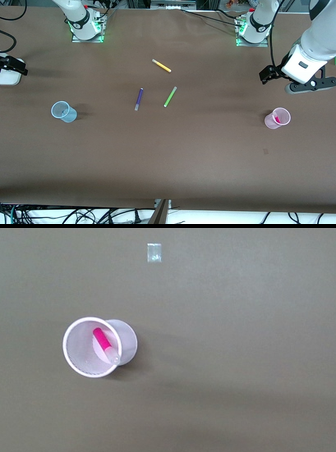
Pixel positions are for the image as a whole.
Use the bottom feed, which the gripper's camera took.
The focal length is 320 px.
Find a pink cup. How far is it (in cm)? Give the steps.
Position in the image: (89, 348)
Edges: (62, 347), (136, 347)
Apparent size = 136 − 62 = 74 px
Real size ≈ 11.8 cm
Distance = focal length × real size / apparent size = 320 × 11.8 / 74 = 51.0 cm
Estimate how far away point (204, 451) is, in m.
0.595
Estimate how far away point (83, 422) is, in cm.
60.1
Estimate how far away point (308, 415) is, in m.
0.568
